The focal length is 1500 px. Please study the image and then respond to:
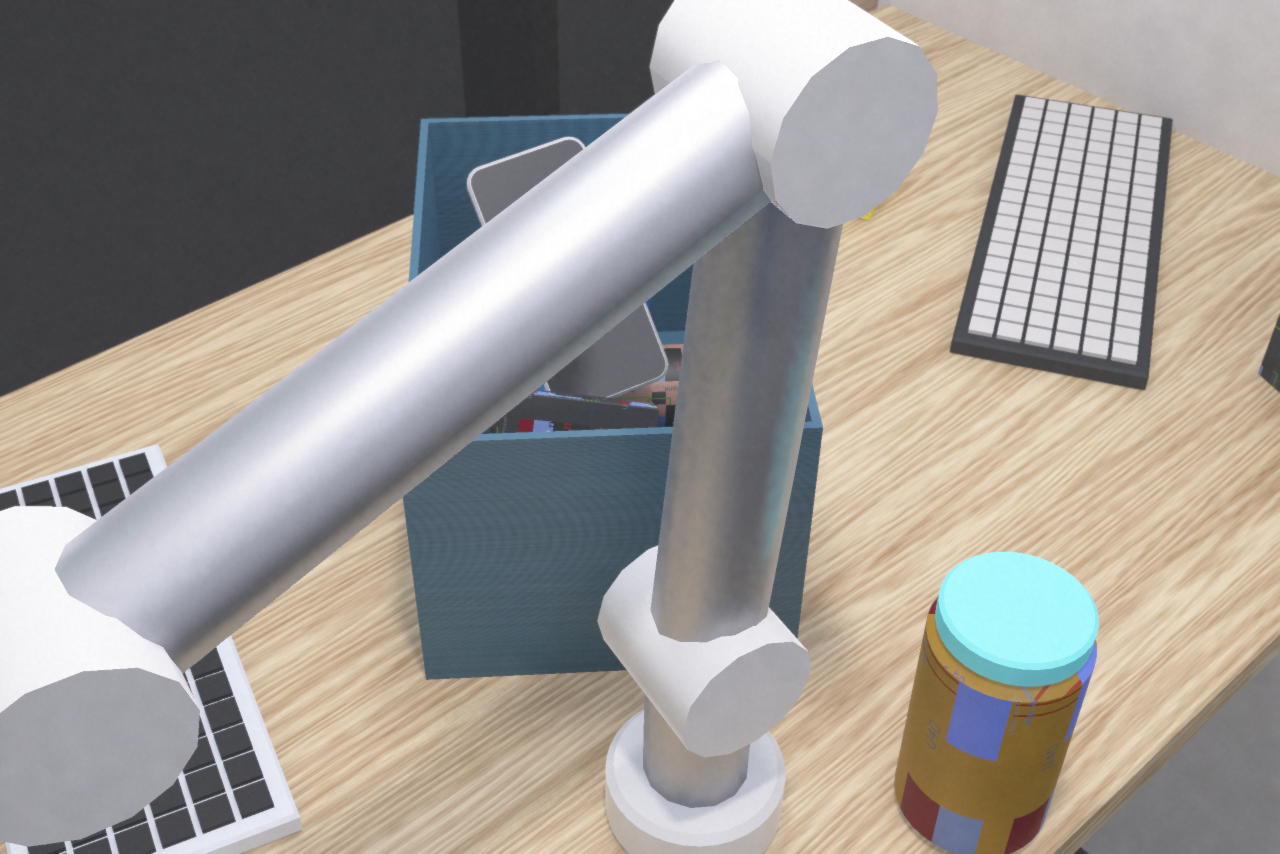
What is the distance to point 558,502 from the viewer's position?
0.73 metres

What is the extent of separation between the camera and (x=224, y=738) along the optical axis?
757 millimetres

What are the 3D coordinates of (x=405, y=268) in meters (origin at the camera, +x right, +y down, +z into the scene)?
(-0.171, -0.116, 1.097)

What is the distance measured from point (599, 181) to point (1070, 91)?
0.95 metres

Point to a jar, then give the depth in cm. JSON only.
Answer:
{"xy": [995, 702], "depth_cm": 64.9}

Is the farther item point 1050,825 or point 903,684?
point 903,684

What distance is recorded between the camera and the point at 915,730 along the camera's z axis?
705 mm

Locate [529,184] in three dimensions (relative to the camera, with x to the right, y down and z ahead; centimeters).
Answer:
(-6.2, -13.7, 85.0)

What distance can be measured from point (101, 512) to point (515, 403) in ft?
1.64

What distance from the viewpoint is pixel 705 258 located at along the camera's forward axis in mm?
531

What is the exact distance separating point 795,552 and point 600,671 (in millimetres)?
132

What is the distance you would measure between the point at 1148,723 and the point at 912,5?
0.83 metres

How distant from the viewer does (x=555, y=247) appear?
455 mm

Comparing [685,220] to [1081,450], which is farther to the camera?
[1081,450]

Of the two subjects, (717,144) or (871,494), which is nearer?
(717,144)

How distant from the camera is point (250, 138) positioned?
9.820ft

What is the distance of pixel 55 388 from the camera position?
0.99 meters

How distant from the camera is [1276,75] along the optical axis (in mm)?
1170
